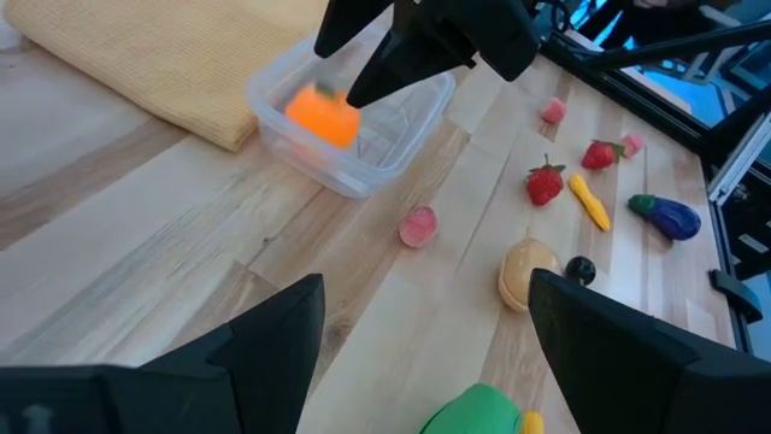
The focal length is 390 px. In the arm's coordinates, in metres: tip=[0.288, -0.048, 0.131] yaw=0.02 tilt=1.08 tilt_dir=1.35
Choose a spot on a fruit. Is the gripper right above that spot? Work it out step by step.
Fruit: pixel (322, 117)
Spot straight below the gripper: (305, 406)
Offset right in the picture ≈ -0.025 m (measured parallel to the ground, though from here the point appears right of the landing spot)
Offset up in the picture ≈ 0.174 m
Picture right, in the arm's axes = (cos(yaw), sin(yaw)) = (cos(0.02), sin(0.02)) = (1.000, 0.020)
Picture up, in the arm's axes = (-sin(yaw), cos(yaw)) = (-0.020, 1.000)
Move = offset right × picture right + offset up × picture up = -0.025 × (1.000, 0.020) + 0.174 × (-0.020, 1.000) = (-0.028, 0.173) m
Target = tip + move = (0.288, -0.048) + (-0.028, 0.173) = (0.260, 0.125) m
Length of the move = √((-0.028)² + 0.173²) = 0.175 m
Lined up (within 0.02 m)? 0.175 ≥ 0.02, so no
